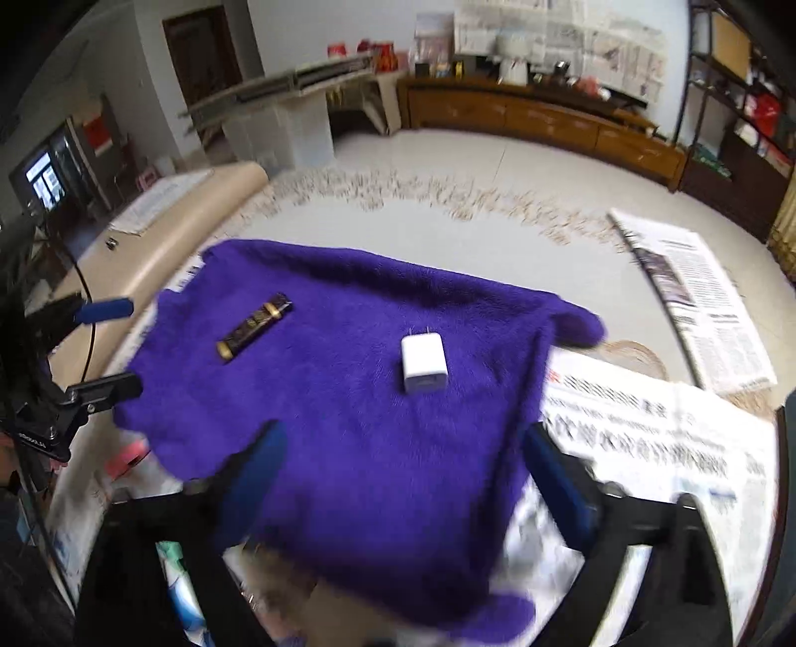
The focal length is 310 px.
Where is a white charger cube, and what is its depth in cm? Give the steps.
Pixel: (423, 366)
Opposite edges: (419, 333), (427, 391)
Size in the image = √((427 − 419)² + (391 − 333)²) = 59 px
Actual size ≈ 3.7 cm
Distance from the camera = focal length × actual size / size in the image = 310 × 3.7 / 59 = 19.4 cm
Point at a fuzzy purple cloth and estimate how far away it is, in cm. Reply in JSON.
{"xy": [348, 398], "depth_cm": 20.3}
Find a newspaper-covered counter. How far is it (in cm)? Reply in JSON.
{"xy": [646, 438], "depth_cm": 16.3}
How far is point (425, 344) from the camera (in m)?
0.193
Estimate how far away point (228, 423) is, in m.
0.199
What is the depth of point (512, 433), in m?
0.160
